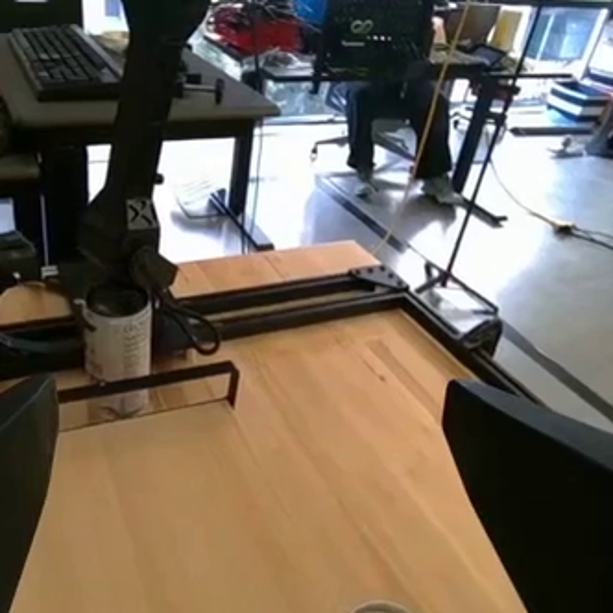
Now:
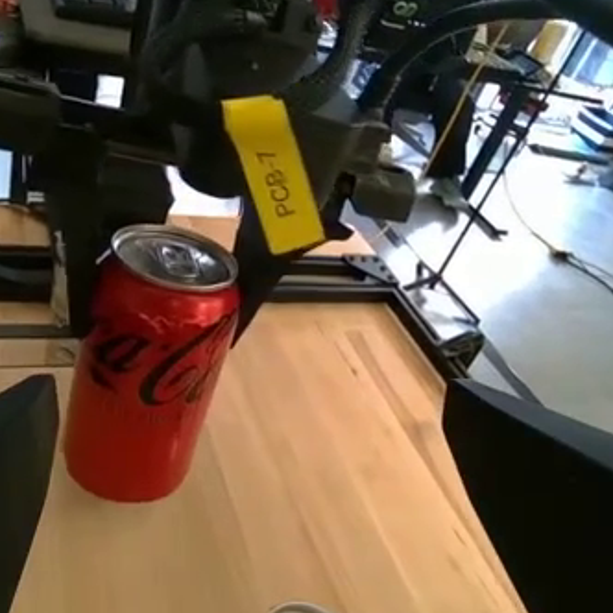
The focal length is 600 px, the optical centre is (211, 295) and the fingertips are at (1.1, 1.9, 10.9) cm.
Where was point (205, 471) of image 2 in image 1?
[261, 497]
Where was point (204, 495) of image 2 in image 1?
[264, 519]
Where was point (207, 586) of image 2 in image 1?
[282, 596]
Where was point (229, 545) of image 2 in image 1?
[296, 556]
